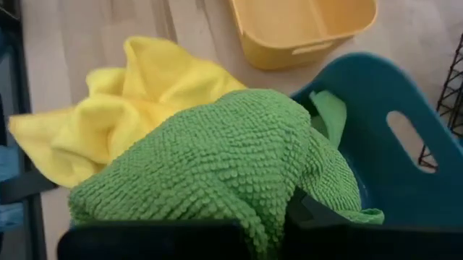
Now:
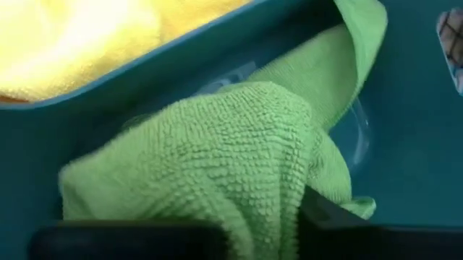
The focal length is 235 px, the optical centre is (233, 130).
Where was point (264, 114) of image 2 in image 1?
moved
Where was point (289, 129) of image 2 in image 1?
moved
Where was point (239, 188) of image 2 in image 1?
moved
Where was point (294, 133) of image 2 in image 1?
moved
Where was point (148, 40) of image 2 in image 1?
hidden
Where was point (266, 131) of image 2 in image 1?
moved
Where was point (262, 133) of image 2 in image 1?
moved
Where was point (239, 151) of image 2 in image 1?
moved
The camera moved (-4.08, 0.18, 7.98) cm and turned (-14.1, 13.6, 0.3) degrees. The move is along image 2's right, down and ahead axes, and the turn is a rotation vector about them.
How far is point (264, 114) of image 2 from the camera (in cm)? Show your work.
Match in image 1: it moved, so can't triangulate
Estimated depth ≈ 7.3 cm
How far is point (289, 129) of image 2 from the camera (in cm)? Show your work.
Match in image 1: it moved, so can't triangulate
Estimated depth ≈ 7.4 cm
